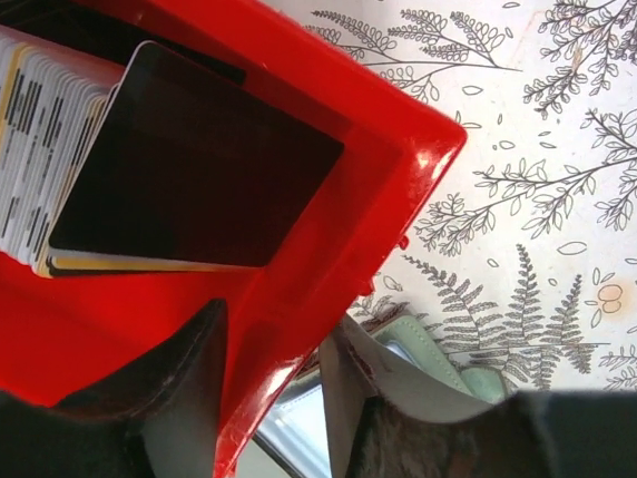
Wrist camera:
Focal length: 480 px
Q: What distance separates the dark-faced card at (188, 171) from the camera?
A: 122 millimeters
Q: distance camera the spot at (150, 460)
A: 61 millimeters
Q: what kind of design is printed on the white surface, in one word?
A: botanical
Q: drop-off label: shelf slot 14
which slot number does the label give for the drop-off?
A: slot 14
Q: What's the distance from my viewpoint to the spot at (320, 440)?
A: 221 millimeters
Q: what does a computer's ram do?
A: holds data temporarily while programs run
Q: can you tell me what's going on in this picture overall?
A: a shiny red plastic bin holds a stack of cards standing on edge, with a dark card face showing at the front. the bin sits over a white surface printed with leafy branches and ferns, and a green-edged item is partly hidden beneath it. dark gripper fingers come in from the bottom around the bin's wall.
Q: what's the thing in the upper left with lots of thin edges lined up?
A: it's a stack of cards standing in the red bin.
